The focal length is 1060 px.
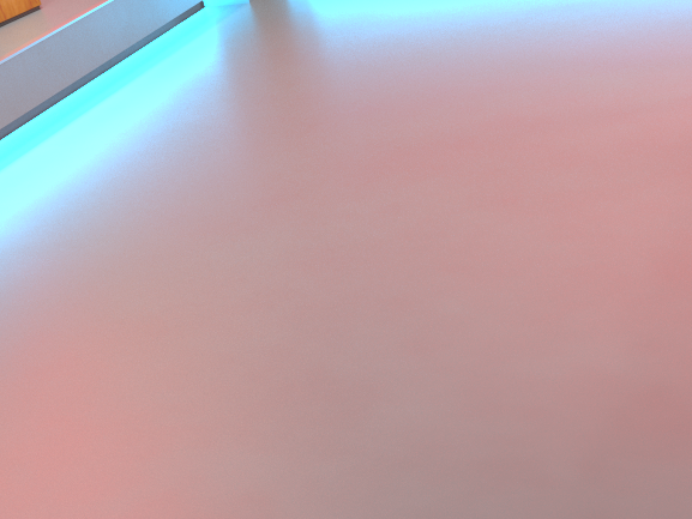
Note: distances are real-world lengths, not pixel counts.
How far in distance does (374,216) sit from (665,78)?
792mm

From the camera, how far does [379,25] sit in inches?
128

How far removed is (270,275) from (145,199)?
1.89 feet

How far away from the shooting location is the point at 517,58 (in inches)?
107

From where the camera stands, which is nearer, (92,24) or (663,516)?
(663,516)

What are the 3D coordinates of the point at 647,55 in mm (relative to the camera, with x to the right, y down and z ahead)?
(710, -480, 2546)

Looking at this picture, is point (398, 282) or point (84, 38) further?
point (84, 38)

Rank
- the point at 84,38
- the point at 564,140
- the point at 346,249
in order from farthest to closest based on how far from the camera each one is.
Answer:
the point at 84,38, the point at 564,140, the point at 346,249

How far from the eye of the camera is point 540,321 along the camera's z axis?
1623 mm

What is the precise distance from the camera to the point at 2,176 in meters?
2.75

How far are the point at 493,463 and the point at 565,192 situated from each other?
0.78 meters

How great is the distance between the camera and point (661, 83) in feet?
7.79

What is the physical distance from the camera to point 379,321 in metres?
1.72

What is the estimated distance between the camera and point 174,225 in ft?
7.35

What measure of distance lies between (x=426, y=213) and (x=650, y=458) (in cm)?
84

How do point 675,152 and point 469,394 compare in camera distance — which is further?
point 675,152

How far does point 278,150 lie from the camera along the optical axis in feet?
8.21

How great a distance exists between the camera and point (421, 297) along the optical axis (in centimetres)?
176

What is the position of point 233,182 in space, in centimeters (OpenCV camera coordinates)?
(-25, -17, 238)

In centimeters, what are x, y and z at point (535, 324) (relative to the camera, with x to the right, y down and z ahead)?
(29, 10, 162)

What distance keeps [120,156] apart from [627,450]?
1.73 m

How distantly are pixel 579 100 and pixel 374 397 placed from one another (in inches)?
44.1

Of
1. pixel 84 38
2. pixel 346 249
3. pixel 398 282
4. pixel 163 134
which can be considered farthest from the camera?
pixel 84 38
